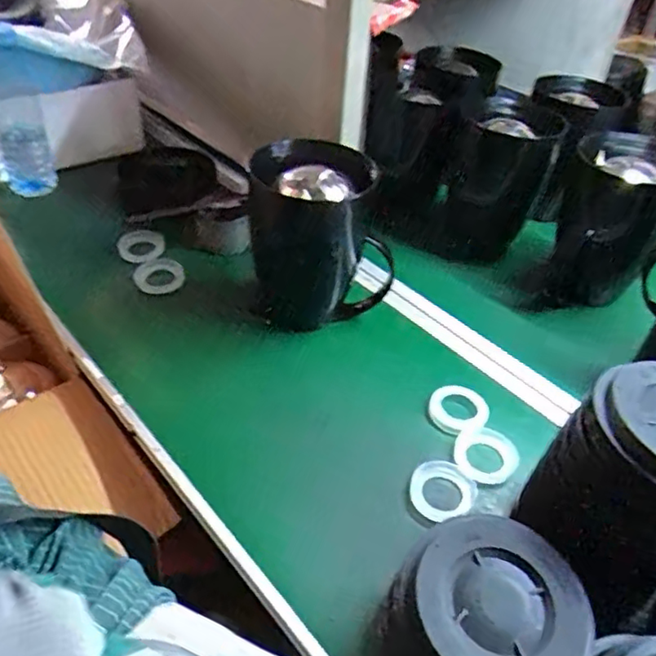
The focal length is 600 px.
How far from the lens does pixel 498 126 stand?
789 millimetres

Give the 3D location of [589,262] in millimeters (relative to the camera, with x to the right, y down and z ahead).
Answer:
(369, -93, 850)

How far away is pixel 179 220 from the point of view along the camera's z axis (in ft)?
2.681

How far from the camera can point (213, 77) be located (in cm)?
96.4

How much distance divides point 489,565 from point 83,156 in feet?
3.052

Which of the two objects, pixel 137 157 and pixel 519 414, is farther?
pixel 137 157

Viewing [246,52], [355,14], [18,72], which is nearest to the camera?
[355,14]

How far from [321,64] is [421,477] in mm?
472

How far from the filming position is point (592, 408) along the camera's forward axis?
43.3 centimetres

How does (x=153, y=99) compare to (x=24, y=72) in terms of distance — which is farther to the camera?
(x=153, y=99)

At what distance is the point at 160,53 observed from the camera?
3.445ft

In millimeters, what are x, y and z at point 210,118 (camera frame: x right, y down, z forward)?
(-195, -348, 1000)

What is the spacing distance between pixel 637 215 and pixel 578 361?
0.647 feet

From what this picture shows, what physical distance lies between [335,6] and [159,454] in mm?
475

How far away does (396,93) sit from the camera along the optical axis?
837 mm

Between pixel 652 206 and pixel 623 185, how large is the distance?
4.2 centimetres

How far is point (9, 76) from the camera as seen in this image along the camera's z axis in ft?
2.594

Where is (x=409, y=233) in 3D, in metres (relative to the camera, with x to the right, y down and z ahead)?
(0.145, -0.168, 1.074)

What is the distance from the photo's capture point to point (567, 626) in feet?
1.254

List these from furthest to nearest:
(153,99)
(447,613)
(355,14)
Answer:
1. (153,99)
2. (355,14)
3. (447,613)

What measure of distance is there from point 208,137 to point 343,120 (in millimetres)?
405

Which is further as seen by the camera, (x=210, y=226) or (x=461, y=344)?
(x=210, y=226)

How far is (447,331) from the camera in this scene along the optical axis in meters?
0.715
